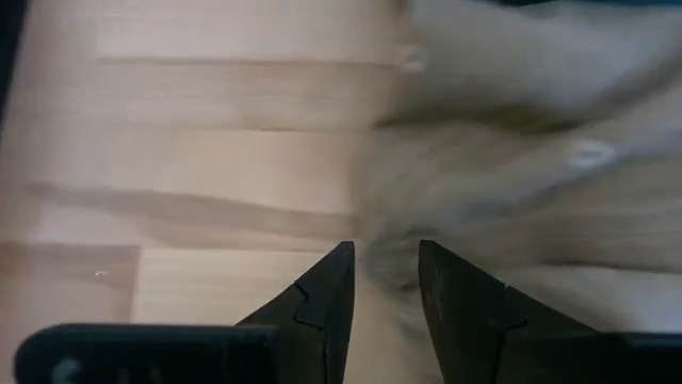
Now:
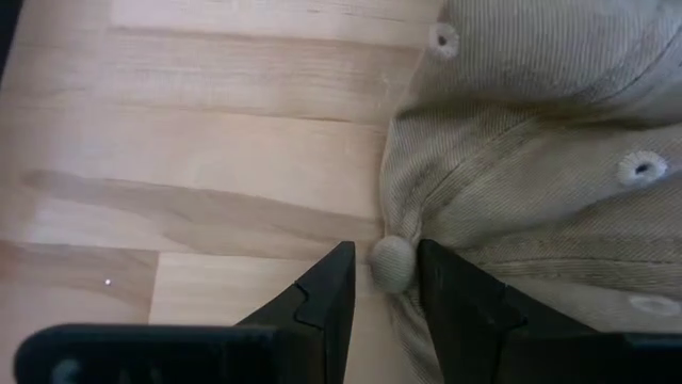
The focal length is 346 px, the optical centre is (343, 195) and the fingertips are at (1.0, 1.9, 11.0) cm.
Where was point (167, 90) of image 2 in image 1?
[143, 113]
